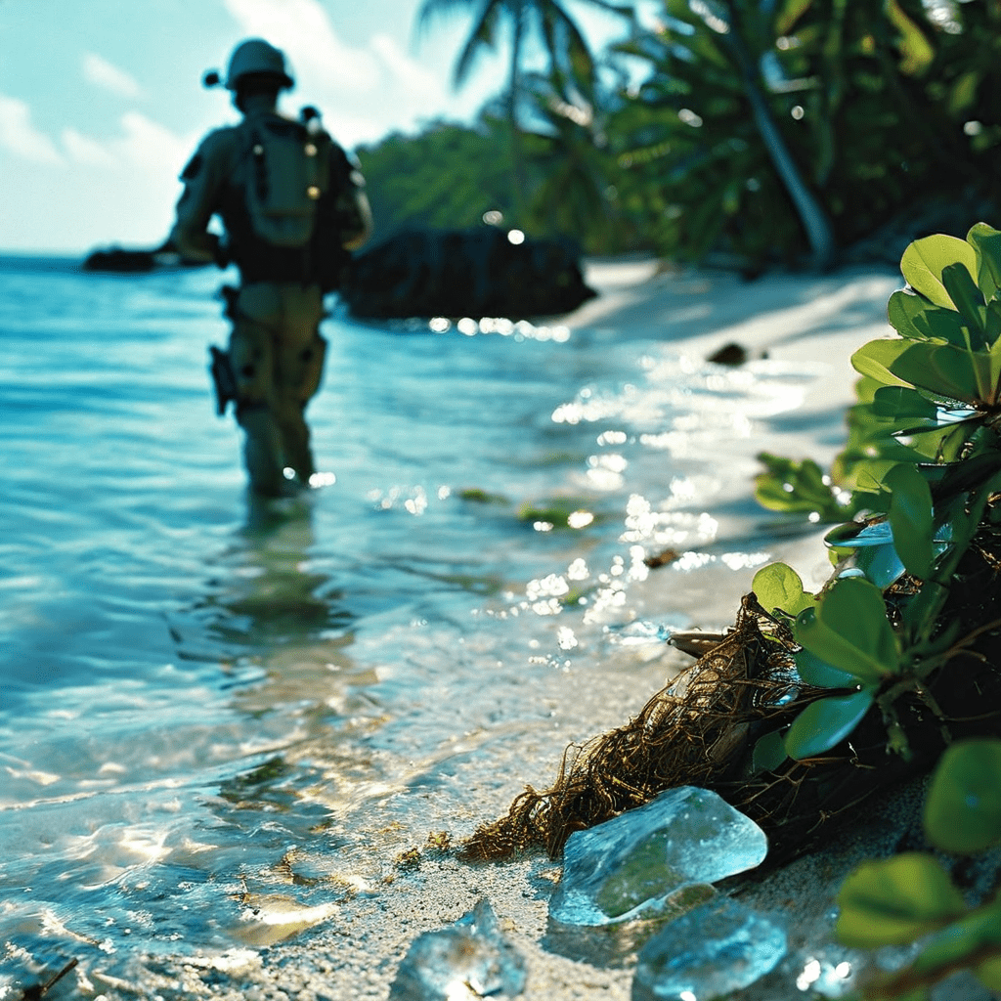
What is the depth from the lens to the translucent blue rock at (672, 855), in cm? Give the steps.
Opposite edges: (549, 913), (758, 825)
Physical size parallel to the image plane ≈ 25.7 cm
Size in the image = √((758 - 549)² + (913 - 825)²) = 227 px
Focal length ≈ 1040 px
Depth = focal length · physical size / size in the image = 1040 · 25.7 / 227 = 117.7 cm
